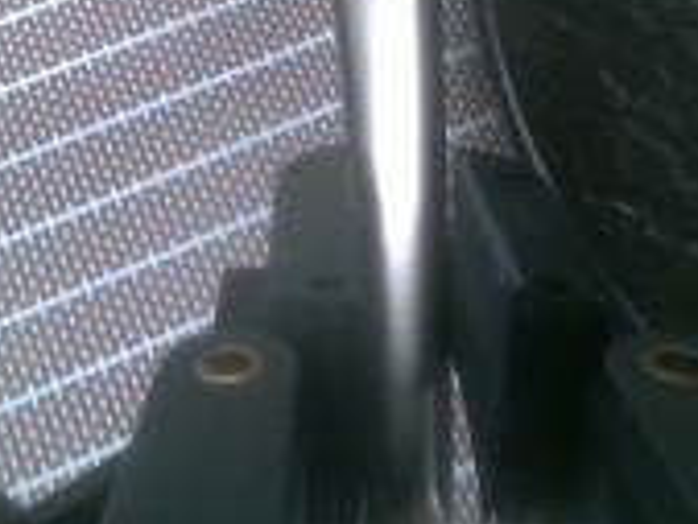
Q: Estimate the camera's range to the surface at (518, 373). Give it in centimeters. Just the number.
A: 7.8
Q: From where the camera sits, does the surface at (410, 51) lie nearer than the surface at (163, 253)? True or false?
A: True.
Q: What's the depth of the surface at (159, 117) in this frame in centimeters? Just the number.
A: 15.2
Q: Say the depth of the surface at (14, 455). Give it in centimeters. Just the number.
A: 14.1
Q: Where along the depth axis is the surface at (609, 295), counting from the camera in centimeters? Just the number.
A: 7.8
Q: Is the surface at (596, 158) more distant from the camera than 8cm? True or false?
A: True.
